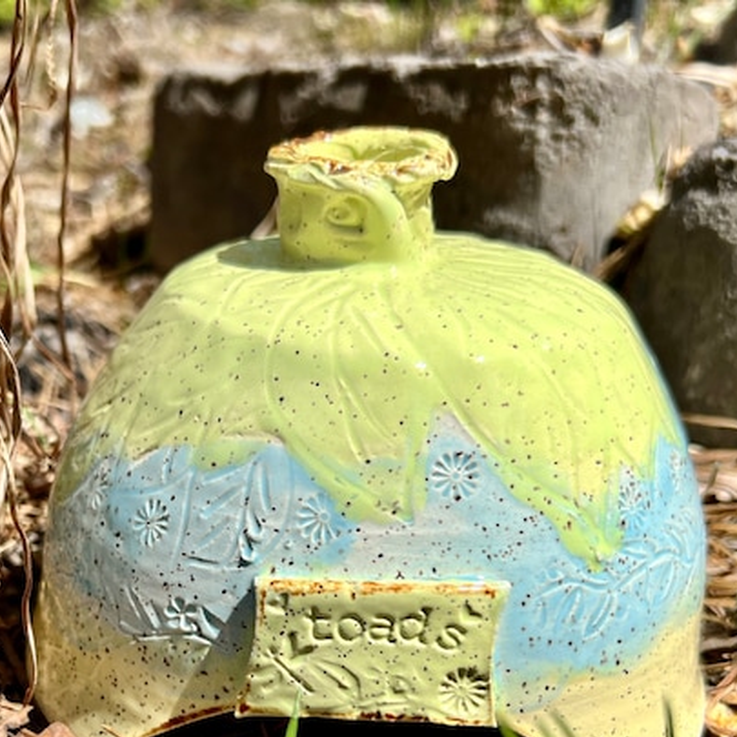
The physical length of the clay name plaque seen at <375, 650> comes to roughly 5.3cm.
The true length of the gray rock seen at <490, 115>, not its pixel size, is 19.8cm.
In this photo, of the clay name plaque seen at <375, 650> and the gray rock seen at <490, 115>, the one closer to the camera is the clay name plaque.
